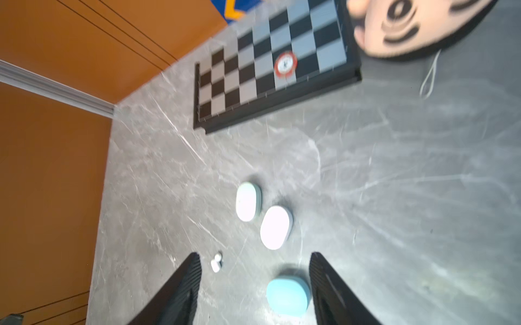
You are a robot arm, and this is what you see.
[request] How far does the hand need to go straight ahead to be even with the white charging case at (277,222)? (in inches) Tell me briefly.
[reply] About 5.7 inches.
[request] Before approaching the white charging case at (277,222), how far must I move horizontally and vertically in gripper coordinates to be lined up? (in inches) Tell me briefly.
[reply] It's 1.5 inches right and 4.8 inches down.
